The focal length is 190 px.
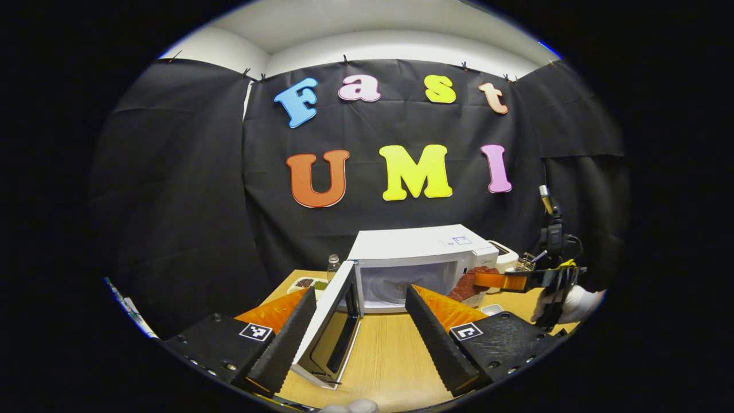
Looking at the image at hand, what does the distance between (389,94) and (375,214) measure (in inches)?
27.30

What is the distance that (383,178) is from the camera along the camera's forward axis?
80.8 cm

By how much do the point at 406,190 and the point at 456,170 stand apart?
0.285 metres

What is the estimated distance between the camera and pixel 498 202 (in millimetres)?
782

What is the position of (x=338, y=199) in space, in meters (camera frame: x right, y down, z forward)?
(-0.124, -0.051, 0.808)

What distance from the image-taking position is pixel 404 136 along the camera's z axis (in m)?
0.792

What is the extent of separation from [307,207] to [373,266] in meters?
0.515

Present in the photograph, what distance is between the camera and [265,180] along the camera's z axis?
0.777 meters

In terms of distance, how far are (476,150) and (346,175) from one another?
68.2 cm

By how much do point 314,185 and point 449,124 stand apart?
2.489 ft

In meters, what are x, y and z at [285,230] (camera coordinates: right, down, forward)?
(-0.381, 0.112, 0.802)

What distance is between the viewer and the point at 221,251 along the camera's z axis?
2.029ft

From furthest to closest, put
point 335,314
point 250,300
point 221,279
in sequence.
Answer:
point 250,300
point 221,279
point 335,314

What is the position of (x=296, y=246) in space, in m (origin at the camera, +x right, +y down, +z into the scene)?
(-0.332, 0.203, 0.813)

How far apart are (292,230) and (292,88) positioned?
0.862 metres

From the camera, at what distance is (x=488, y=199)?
30.62 inches

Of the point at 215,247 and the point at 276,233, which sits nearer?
the point at 215,247

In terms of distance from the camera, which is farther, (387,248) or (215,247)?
(215,247)

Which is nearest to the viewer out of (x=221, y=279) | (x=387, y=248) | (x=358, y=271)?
(x=358, y=271)

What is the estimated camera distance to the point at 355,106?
768mm

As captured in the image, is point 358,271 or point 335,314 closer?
point 335,314

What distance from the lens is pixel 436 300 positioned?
4.36 inches

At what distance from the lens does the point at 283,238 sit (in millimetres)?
811
